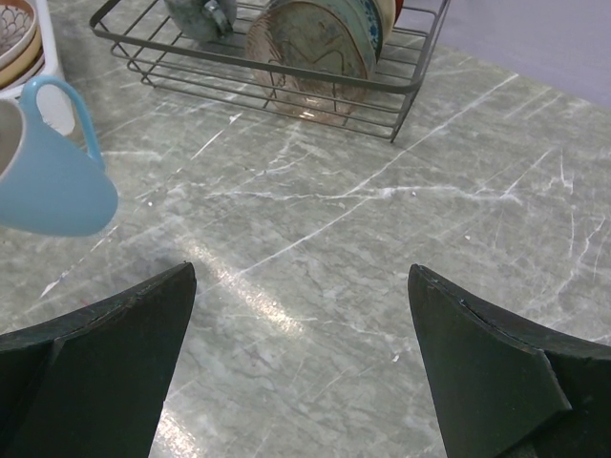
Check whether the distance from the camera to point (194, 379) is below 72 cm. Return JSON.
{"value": true}
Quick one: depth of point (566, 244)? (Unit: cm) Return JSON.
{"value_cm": 39.2}
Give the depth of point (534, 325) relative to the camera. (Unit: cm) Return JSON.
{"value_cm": 8.7}
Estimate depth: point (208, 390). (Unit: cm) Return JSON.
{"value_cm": 34.7}
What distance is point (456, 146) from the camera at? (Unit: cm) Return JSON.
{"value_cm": 46.3}
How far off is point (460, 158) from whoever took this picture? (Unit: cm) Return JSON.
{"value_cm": 45.3}
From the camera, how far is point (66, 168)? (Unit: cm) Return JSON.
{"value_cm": 27.3}
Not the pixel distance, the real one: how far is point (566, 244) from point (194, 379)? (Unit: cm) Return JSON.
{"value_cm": 40.1}
